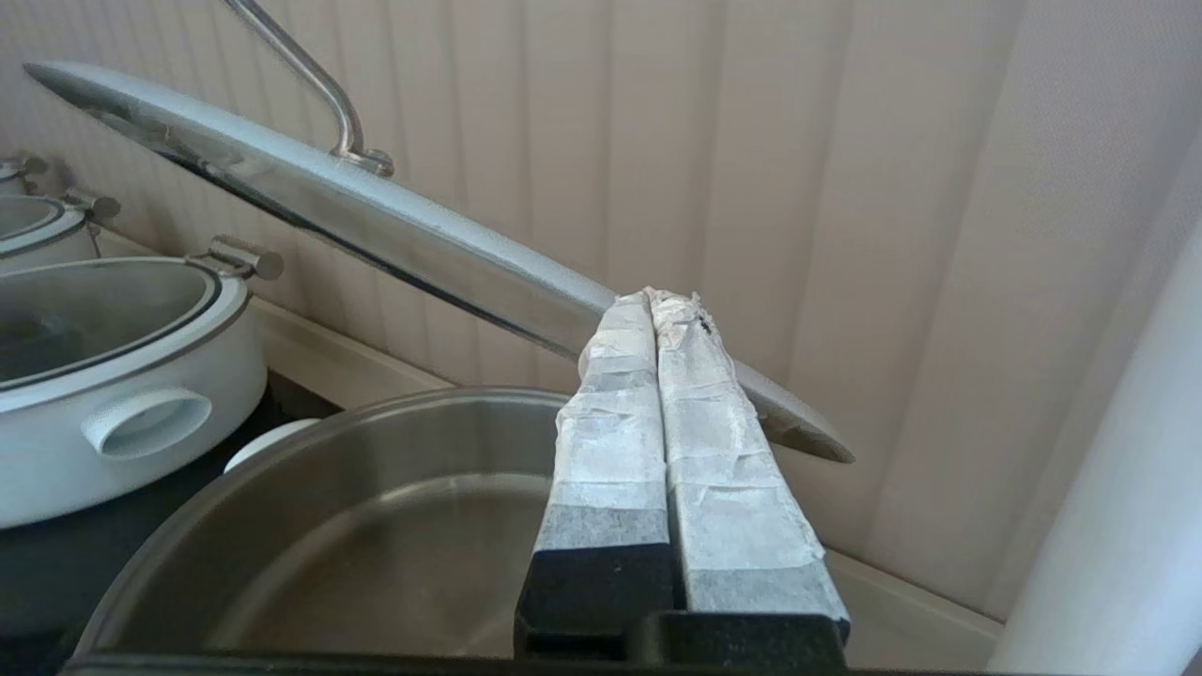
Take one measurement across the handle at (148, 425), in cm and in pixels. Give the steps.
True size ≈ 4.6 cm
Edges: (138, 393), (157, 451)
Size in pixels = √((157 − 138)² + (451 − 393)²) = 61 px
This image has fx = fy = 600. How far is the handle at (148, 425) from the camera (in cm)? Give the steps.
Depth = focal length × true size / size in pixels = 600 × 4.6 / 61 = 45.2 cm
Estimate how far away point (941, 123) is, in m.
0.294
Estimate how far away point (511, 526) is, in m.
0.430
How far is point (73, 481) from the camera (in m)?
0.442
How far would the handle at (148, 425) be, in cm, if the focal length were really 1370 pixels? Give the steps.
Depth = focal length × true size / size in pixels = 1370 × 4.6 / 61 = 103.3 cm
